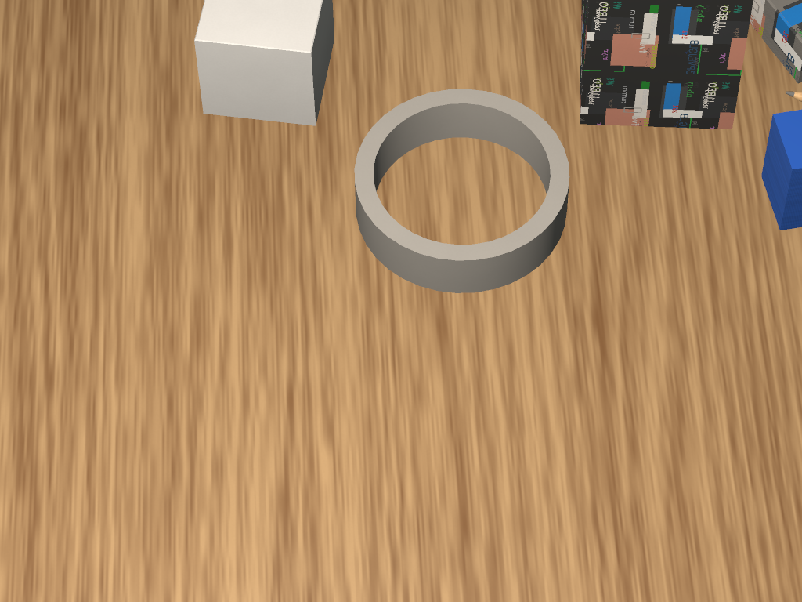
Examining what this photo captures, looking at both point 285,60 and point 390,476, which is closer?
point 390,476

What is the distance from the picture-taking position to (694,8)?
1016mm

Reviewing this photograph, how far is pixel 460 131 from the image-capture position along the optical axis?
1.078 m

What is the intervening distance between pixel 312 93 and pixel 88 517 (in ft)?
0.716

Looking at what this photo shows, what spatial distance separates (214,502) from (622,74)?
0.259m

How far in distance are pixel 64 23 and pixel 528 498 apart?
326 mm

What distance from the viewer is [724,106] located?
42.08 inches

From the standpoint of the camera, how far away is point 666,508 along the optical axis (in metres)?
0.975

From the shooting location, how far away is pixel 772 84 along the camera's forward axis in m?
1.097

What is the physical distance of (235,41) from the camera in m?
1.048

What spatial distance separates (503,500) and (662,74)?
0.207 metres

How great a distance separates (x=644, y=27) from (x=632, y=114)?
0.193ft

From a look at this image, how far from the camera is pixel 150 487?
0.983 metres

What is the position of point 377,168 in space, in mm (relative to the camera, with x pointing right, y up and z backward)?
(-10, 58, -1055)

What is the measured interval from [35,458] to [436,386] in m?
0.167

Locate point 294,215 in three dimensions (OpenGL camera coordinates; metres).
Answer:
(-0.047, 0.037, -1.059)

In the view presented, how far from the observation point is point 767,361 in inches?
39.91

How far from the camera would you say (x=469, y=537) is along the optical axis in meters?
0.969

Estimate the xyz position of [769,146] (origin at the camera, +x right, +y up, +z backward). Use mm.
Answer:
(159, 66, -1046)
